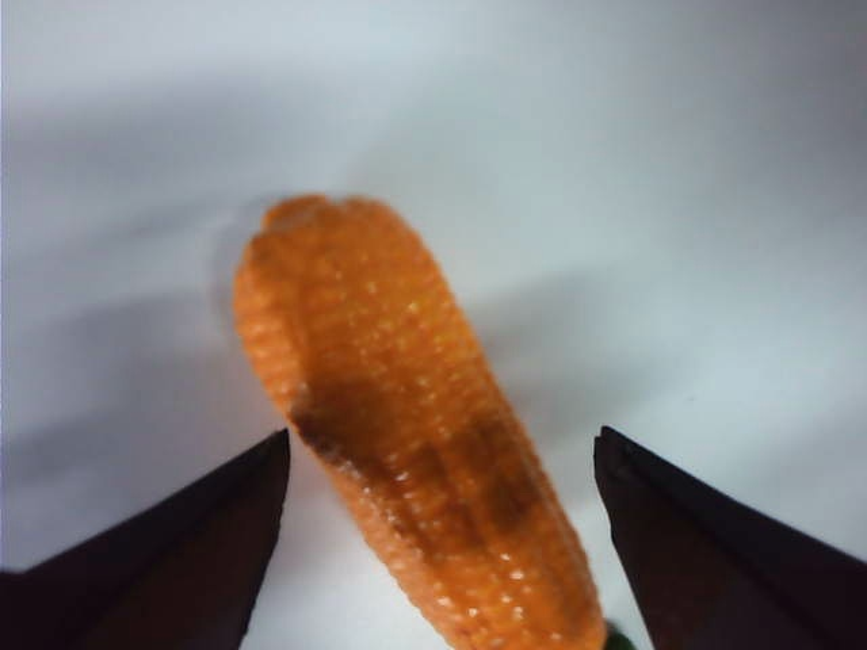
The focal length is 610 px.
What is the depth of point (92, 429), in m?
0.162
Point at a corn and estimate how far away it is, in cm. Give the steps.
Location: (408, 435)
Edges: (331, 484), (503, 392)
Size in pixels = √((503 − 331)² + (484 − 392)²) = 195 px
Real size ≈ 4.6 cm
Distance = focal length × real size ÷ size in pixels = 610 × 4.6 ÷ 195 = 14.4 cm
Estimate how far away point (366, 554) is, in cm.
17.3
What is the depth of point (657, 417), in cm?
19.3
